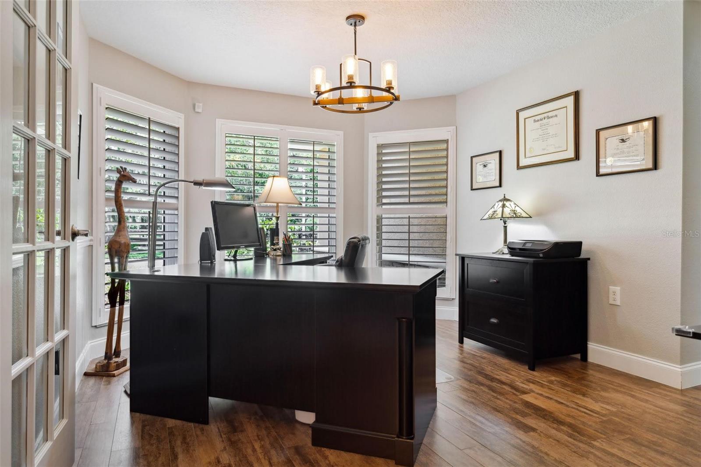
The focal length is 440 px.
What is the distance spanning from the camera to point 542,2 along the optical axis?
2.79 meters

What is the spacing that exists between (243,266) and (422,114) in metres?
2.94

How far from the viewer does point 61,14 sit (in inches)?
61.4

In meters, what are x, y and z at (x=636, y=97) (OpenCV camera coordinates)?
(1.95, -0.93, 2.97)

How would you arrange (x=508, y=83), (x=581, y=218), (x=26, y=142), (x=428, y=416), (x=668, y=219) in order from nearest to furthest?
1. (x=26, y=142)
2. (x=428, y=416)
3. (x=668, y=219)
4. (x=581, y=218)
5. (x=508, y=83)

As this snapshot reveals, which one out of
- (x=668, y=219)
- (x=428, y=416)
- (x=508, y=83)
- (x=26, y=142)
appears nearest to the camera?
(x=26, y=142)

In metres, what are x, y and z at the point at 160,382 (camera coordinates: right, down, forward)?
(-0.99, 0.78, 2.28)

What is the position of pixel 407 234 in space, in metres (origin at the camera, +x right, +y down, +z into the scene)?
(0.64, 0.01, 4.86)

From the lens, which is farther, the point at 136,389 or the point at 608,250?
the point at 608,250

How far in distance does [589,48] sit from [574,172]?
93cm

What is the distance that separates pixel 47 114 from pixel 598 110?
340 centimetres

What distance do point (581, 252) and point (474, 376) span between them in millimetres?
1291

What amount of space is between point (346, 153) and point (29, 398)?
4057 mm

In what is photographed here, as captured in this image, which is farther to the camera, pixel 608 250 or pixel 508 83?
pixel 508 83

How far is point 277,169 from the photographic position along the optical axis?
4.61 meters

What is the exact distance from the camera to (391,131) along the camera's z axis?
4906 mm

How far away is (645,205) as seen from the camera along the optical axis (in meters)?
2.91

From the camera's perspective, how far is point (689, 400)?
2527 mm

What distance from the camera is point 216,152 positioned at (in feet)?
14.4

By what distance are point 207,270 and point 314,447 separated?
3.63 ft

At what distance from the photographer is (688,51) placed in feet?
8.91

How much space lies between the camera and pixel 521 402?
2.48 m

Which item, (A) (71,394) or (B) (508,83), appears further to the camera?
(B) (508,83)
